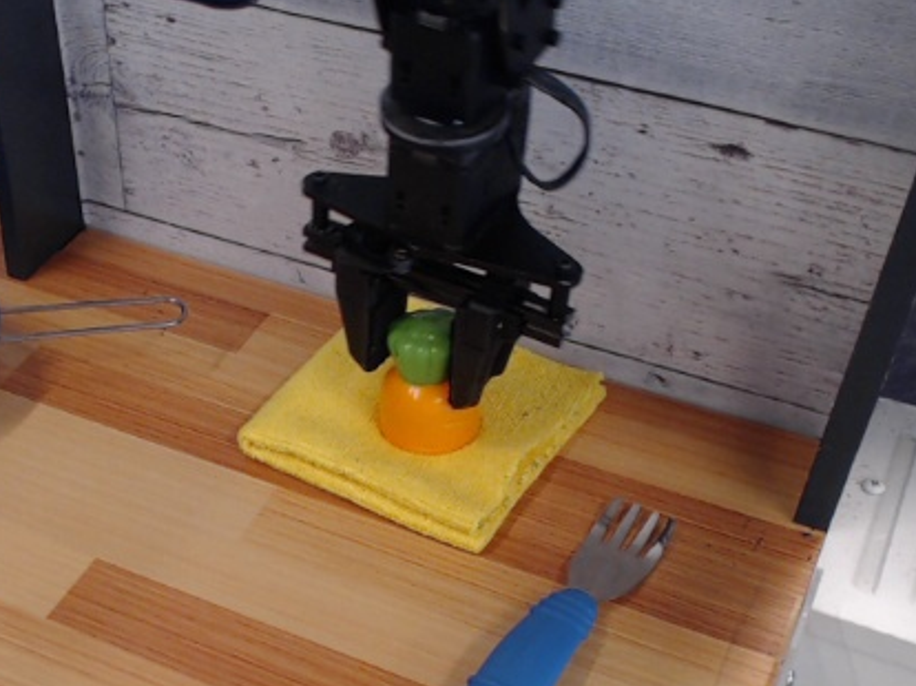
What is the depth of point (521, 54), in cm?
39.0
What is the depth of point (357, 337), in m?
0.486
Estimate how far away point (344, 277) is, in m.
0.467
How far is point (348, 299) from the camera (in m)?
0.474
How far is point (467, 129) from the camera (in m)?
0.401
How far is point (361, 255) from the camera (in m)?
0.461
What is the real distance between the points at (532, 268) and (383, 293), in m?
0.069
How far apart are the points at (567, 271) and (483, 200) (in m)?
0.036
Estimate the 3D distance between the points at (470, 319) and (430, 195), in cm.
4.5
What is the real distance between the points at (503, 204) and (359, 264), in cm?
5.2
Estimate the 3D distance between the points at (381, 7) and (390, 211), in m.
0.068
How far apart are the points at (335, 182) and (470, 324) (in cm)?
6.9
